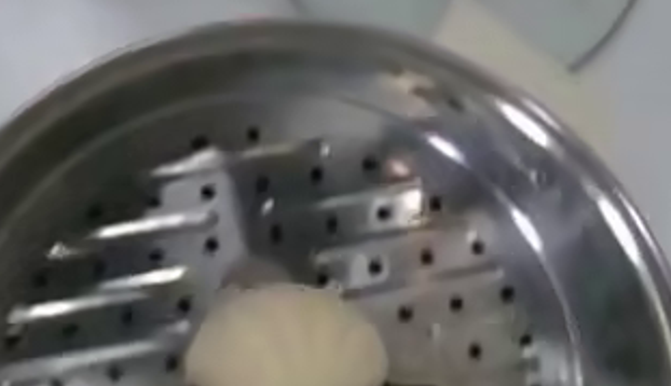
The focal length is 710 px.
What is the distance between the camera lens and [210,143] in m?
0.31

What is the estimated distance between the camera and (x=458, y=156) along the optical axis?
0.32 metres

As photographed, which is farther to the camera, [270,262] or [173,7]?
[173,7]

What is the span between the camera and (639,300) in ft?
0.87

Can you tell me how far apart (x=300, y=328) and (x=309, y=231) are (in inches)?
3.63

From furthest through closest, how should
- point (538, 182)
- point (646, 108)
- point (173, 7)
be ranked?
point (646, 108), point (173, 7), point (538, 182)

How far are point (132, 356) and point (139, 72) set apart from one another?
0.12m

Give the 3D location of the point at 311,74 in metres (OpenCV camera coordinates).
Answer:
(-0.010, -0.046, 0.286)

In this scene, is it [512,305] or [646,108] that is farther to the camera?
[646,108]

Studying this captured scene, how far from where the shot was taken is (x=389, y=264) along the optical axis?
0.32 meters

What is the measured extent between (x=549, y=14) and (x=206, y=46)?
0.34m

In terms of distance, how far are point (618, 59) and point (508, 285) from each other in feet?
0.87

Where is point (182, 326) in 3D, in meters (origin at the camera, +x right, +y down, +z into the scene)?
(-0.067, 0.058, 0.301)

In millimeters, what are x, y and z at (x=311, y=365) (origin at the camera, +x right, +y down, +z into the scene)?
(-8, 56, 226)

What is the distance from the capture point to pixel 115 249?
301mm

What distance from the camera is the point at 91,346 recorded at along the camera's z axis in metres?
0.29

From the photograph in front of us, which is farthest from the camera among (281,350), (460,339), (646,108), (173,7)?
(646,108)

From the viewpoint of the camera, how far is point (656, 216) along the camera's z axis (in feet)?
1.69

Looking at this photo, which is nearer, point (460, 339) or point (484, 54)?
point (460, 339)

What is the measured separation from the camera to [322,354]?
22.8 cm

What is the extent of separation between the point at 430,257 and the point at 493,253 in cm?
2.9

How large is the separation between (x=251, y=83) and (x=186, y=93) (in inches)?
1.05

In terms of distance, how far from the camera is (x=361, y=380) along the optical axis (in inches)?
8.91
